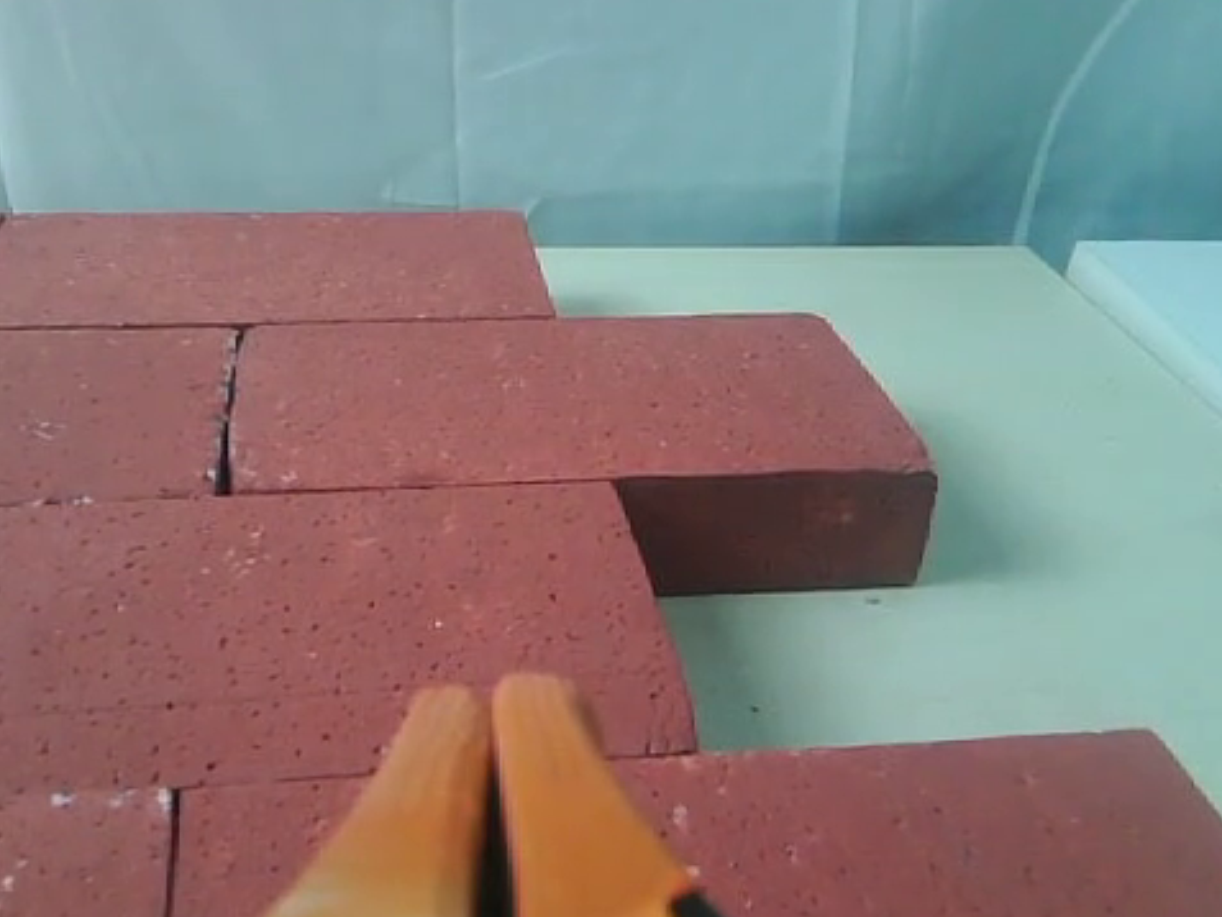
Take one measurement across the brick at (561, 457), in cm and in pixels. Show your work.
True size ≈ 22.9 cm
Edges: (233, 466), (922, 449)
Size in pixels = √((922 - 233)² + (466 - 449)²) = 689 px
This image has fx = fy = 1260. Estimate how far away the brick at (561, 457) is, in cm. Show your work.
Distance = focal length · true size / size in pixels = 1260 · 22.9 / 689 = 41.9 cm
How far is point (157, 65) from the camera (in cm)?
66.1
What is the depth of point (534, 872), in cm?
8.3
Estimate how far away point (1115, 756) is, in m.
0.305
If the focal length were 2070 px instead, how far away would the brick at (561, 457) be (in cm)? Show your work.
Distance = focal length · true size / size in pixels = 2070 · 22.9 / 689 = 68.8 cm
